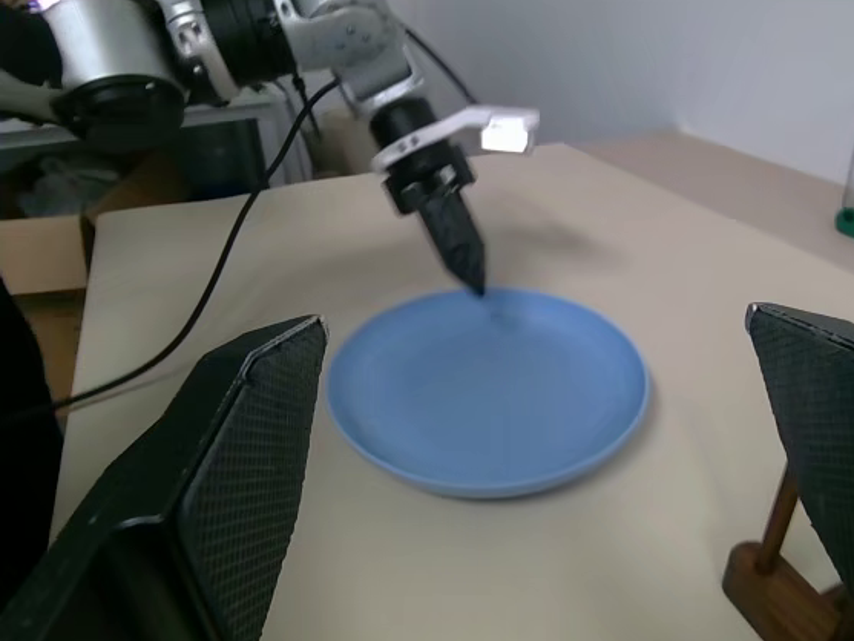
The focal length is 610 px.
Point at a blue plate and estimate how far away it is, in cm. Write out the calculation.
Pixel: (506, 393)
Edge pixels: (329, 406), (649, 381)
Size in pixels = sqrt((649 - 329)**2 + (406 - 381)**2) = 321 px
Actual size ~ 18.1 cm
Depth = focal length * actual size / size in pixels = 610 * 18.1 / 321 = 34.4 cm
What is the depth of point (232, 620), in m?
0.065
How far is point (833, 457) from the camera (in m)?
0.078
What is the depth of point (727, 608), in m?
0.249
